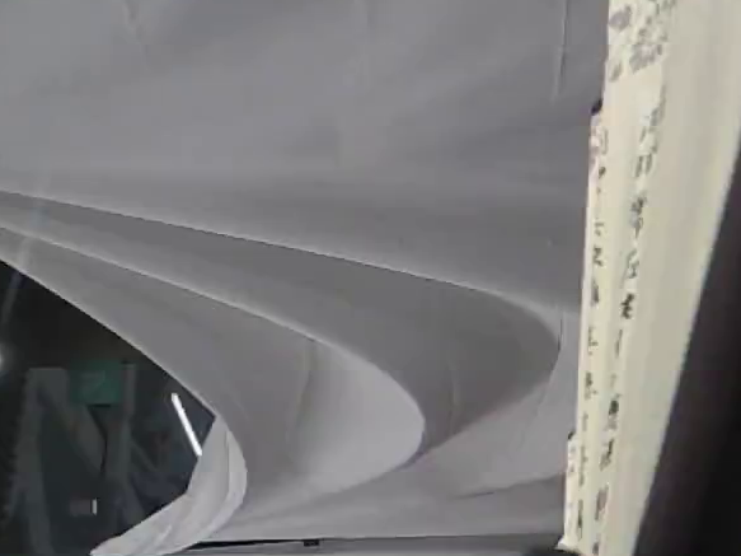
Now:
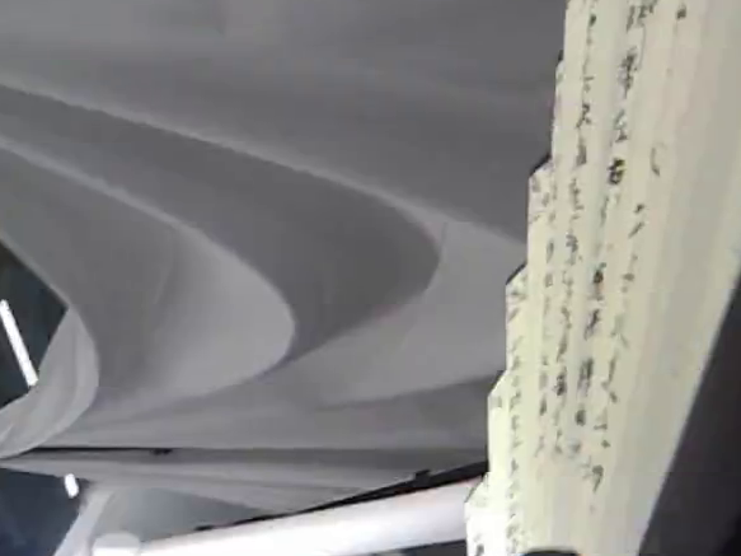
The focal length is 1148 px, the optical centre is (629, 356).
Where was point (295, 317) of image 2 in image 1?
[425, 413]
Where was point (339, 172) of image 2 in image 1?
[458, 274]
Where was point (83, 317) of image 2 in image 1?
[229, 425]
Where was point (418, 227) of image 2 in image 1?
[537, 320]
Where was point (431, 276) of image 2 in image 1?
[553, 365]
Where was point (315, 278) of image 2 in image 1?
[442, 374]
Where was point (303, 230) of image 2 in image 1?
[427, 331]
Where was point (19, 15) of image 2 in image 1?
[157, 155]
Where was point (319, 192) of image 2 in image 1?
[440, 294]
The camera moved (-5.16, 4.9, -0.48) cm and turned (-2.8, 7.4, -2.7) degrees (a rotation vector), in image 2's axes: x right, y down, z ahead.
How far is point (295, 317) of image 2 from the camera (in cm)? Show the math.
In image 1: (425, 413)
Lens distortion: small
Corrected for the turn = (425, 413) rotated by (2.8, -7.4, 2.7) degrees = (267, 344)
Parallax in x = 267 − 295 = -28 px
Pixels from centre = 267 − 629 = -362 px
Depth = (focal length × move right − pixels from centre × move ahead) / parallax = (1148 × (-5.16) − (-362) × (-0.48)) / (-28) = (-5923.68 − 173.76) / (-28) = -6097.44 / (-28) = 217.8 cm
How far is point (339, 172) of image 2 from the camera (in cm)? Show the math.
In image 1: (458, 274)
Lens distortion: small
Corrected for the turn = (458, 274) rotated by (2.8, -7.4, 2.7) degrees = (307, 202)
Parallax in x = 307 − 339 = -32 px
Pixels from centre = 307 − 629 = -322 px
Depth = (focal length × move right − pixels from centre × move ahead) / parallax = (1148 × (-5.16) − (-322) × (-0.48)) / (-32) = (-5923.68 − 154.56) / (-32) = -6078.24 / (-32) = 189.9 cm
